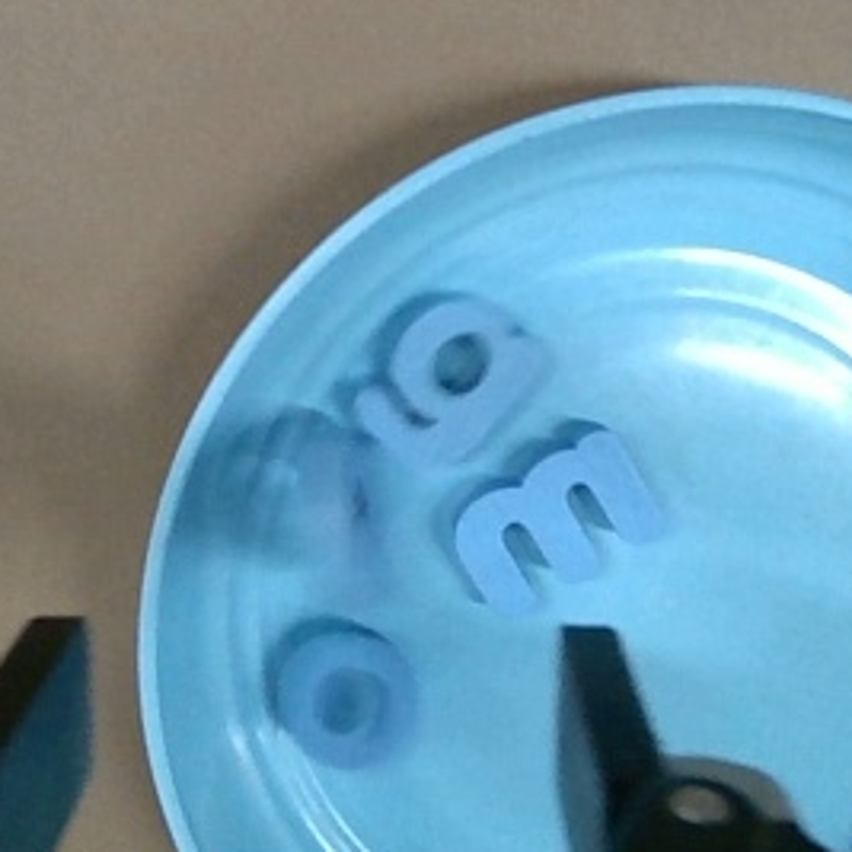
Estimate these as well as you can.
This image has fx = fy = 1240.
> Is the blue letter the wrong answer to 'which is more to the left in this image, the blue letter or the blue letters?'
No
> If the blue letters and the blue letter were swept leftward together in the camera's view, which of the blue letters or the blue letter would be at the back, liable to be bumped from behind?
The blue letters
